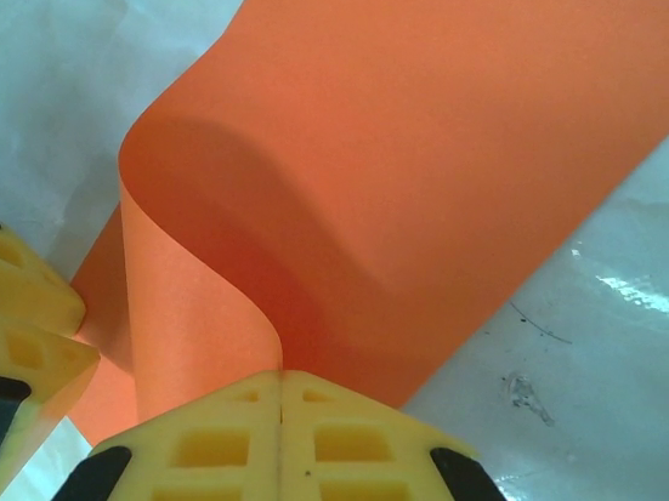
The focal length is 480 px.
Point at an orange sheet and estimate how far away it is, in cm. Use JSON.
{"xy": [424, 95], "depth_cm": 10.6}
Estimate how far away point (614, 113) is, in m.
0.093
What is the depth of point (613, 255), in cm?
9.4
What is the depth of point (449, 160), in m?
0.105
